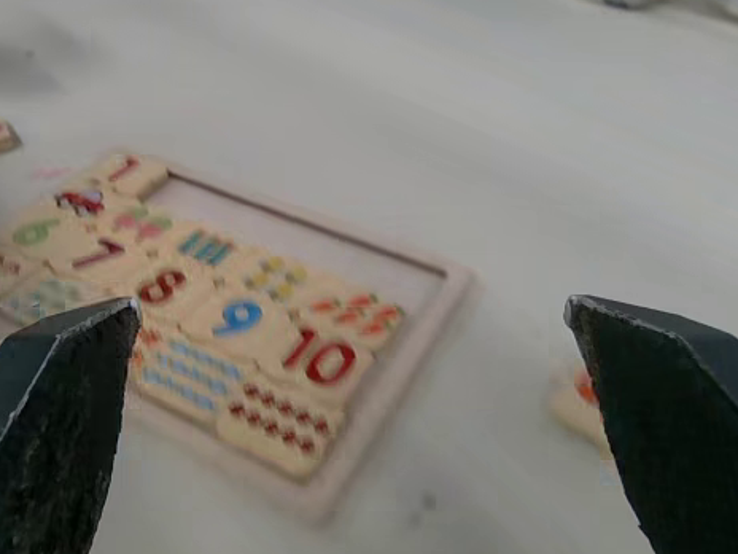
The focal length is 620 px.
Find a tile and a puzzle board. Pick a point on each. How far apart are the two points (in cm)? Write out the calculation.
Tile: pixel (288, 432), depth: about 19.6 cm
Puzzle board: pixel (291, 325), depth: about 23.1 cm
Difference in the image plane: about 3.1 cm
Depth difference = 23.1 - 19.6 = 3.5 cm
Straight-line distance = sqrt(difference in the image plane^2 + depth difference^2) = sqrt(3.1^2 + 3.5^2) = 4.7 cm
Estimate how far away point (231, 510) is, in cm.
17.8
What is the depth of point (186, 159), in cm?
32.8
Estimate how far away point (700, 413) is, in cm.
6.9
